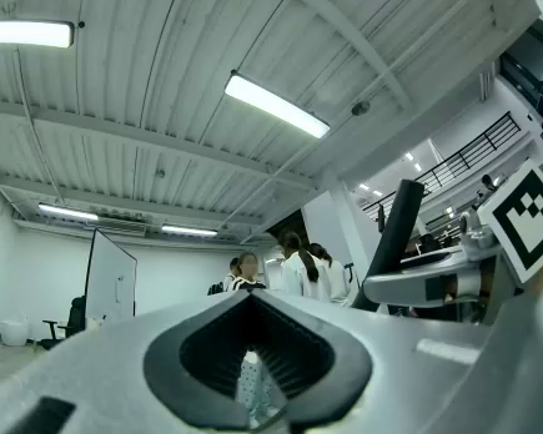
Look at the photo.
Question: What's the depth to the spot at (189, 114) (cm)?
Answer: Approximately 173.4 centimetres

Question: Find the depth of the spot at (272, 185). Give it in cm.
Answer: Approximately 339.2 centimetres

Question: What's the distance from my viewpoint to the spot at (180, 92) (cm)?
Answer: Approximately 148.8 centimetres

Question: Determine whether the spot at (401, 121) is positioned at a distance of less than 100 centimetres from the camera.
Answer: No

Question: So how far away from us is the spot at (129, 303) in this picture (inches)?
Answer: Approximately 72.5 inches

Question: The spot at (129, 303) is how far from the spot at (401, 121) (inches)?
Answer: Approximately 166.6 inches

